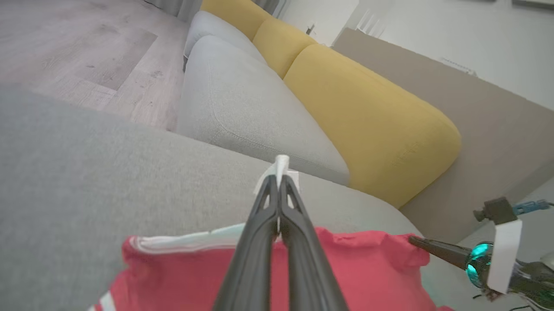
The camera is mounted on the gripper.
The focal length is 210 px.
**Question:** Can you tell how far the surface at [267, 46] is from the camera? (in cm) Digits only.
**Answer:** 195.3

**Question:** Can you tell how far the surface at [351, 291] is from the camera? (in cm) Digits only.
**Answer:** 24.8

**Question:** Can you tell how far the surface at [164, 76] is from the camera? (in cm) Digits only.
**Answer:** 127.8

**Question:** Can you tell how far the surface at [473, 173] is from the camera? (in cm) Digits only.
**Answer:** 76.6

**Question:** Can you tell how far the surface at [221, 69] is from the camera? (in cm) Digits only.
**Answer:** 79.5

